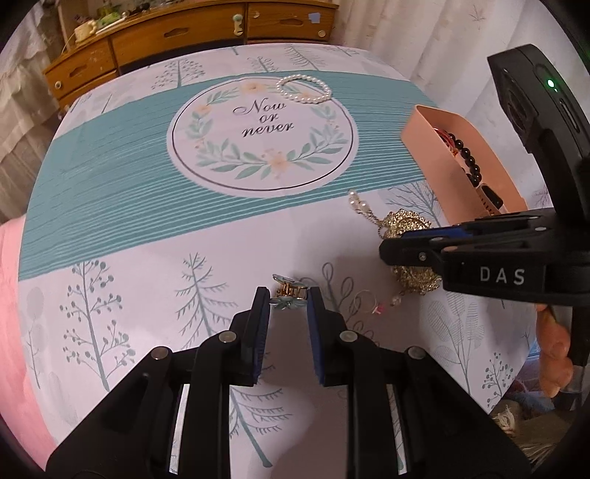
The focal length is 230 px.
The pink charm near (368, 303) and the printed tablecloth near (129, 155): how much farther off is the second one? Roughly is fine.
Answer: Approximately 3 cm.
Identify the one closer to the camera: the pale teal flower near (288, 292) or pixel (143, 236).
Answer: The pale teal flower near (288, 292).
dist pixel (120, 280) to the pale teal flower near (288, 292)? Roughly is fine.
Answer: Approximately 13 cm.
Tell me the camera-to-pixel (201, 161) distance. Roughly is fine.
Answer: Approximately 18 cm.
